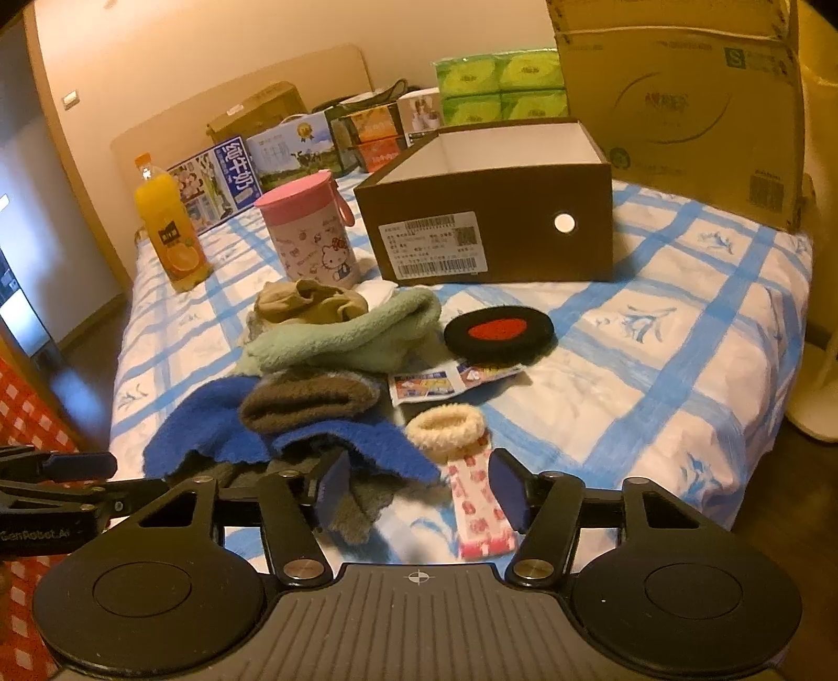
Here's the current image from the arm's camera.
- Which of the pink-lidded cup or the pink patterned packet at 480,514 would a right-to-left scan of the image pass over first?
a) the pink-lidded cup
b) the pink patterned packet
- b
- Does `assert z(the printed sachet at 430,385) <= z(the orange juice bottle at 171,231)` pass, with z the distance along the camera's optical axis?
a) yes
b) no
- a
- If a sheet were pulled sideways across the picture so it covered the cream hair scrunchie before the pink-lidded cup, which side would it come from, left or right?
a) right
b) left
- a
- If y increases upward from the bottom of the image, is the y of the cream hair scrunchie minus the y of the orange juice bottle at 171,231 positive or negative?
a) positive
b) negative
- b
- Suppose the orange juice bottle at 171,231 slid a tiny bit right within the picture. Would its on-screen distance from the cream hair scrunchie grow?
a) no
b) yes
- a
- Of the orange juice bottle at 171,231 and the printed sachet at 430,385, is the orange juice bottle at 171,231 the one that isn't nearer the camera?
a) no
b) yes
- b
